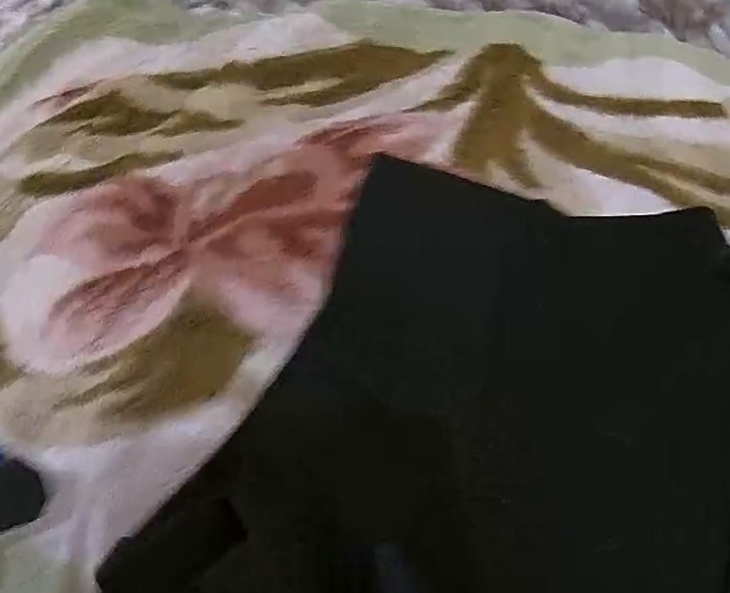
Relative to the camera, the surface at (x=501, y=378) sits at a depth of 15.3cm.
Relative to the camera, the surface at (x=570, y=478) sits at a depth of 13.5cm.
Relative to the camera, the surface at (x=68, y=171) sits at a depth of 29.3cm.
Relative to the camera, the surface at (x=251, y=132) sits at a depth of 32.3cm.
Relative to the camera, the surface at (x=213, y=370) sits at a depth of 20.0cm.
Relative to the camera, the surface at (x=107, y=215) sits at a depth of 27.8cm.
